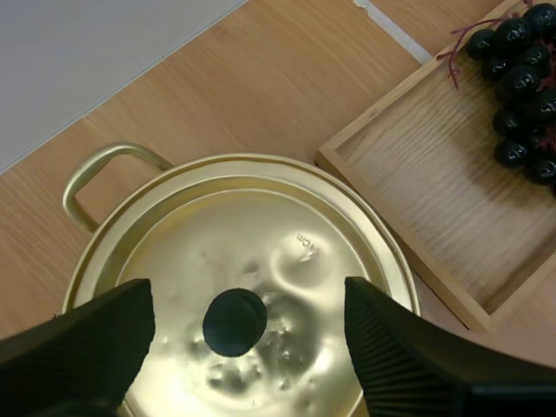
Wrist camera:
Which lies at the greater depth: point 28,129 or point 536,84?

point 28,129

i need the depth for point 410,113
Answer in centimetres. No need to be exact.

26

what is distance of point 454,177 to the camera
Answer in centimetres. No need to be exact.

25

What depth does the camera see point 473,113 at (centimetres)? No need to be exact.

26

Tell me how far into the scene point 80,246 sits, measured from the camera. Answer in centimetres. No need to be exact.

24

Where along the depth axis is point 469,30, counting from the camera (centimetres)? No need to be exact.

26

